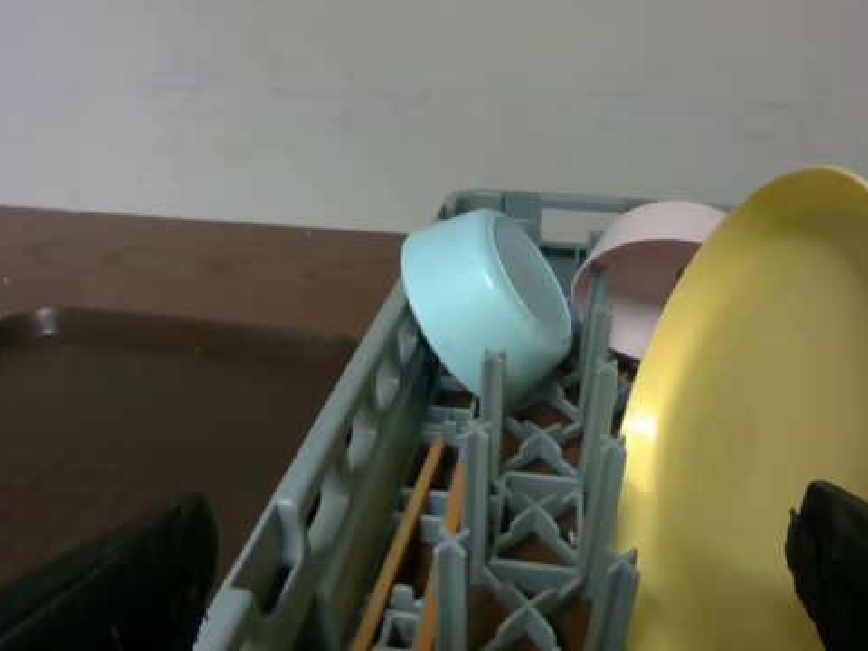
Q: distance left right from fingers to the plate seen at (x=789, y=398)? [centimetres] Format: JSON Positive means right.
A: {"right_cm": 10.5}
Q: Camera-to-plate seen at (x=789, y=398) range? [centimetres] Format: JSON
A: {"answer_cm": 20.8}
